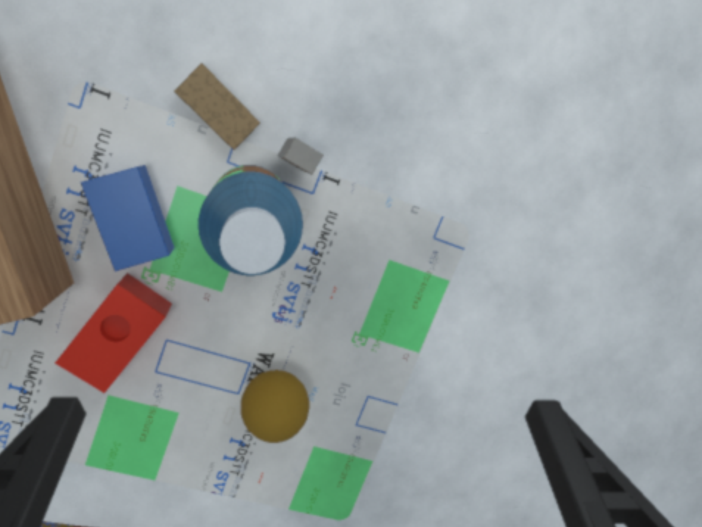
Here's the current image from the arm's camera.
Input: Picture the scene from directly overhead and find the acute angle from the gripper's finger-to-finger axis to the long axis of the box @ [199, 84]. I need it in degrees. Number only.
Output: 45
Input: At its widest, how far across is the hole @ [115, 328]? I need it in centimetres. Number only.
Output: 2.1
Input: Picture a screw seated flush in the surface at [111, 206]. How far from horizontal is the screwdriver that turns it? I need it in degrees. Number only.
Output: 90
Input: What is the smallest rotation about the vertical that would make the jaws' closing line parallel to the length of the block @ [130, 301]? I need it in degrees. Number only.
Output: 51
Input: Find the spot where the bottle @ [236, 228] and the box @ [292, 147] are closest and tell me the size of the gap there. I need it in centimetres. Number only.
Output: 1.3
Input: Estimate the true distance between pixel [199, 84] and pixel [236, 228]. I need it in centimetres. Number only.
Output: 16.7
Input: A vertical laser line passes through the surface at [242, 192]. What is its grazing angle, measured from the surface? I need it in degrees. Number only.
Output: 28
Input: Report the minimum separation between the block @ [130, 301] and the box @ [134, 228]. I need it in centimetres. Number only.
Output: 0.8
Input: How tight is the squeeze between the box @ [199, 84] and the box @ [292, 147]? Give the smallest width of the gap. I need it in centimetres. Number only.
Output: 2.3
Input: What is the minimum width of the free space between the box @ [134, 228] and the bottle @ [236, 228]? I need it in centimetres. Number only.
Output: 3.7
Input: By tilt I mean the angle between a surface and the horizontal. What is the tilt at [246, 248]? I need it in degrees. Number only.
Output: 0
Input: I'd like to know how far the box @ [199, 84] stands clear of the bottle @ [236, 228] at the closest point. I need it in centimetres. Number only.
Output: 1.2
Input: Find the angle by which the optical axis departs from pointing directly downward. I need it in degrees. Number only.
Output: 19
